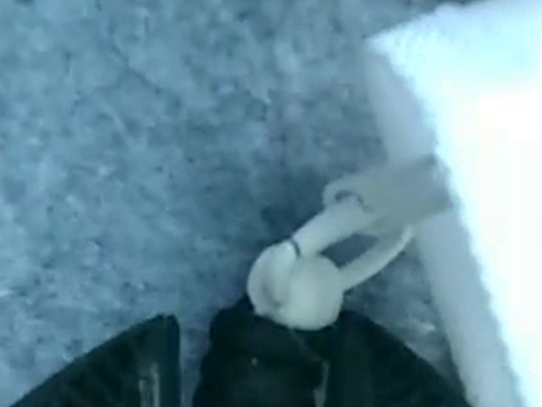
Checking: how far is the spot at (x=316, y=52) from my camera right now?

approximately 11.7 cm

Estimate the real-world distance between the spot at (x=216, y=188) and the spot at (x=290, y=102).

approximately 1.7 cm

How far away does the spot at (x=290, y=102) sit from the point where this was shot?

approximately 11.9 cm

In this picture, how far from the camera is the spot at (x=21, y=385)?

approximately 13.1 cm

